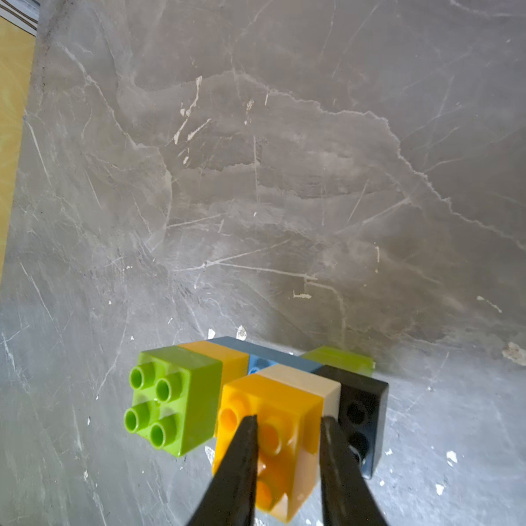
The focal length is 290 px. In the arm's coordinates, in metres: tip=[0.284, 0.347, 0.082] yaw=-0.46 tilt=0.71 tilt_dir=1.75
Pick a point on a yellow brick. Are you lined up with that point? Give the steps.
Yellow brick: at (283, 401)
Going straight down, the gripper lands at: (287, 431)
Error right in the image ≈ 0.002 m
Error up in the image ≈ 0.011 m
Image right, in the arm's axes = (cos(yaw), sin(yaw)) = (cos(-0.46), sin(-0.46)) = (0.896, -0.444)
Image up, in the arm's axes = (-sin(yaw), cos(yaw)) = (0.444, 0.896)
Move = error right · image right + error up · image up = 0.002 · (0.896, -0.444) + 0.011 · (0.444, 0.896) = (0.007, 0.009) m
New position = tip + move = (0.284, 0.347) + (0.007, 0.009) = (0.291, 0.356) m
Distance to move = √(0.007² + 0.009²) = 0.011 m
Lined up (within 0.02 m)? 0.011 < 0.02, so yes
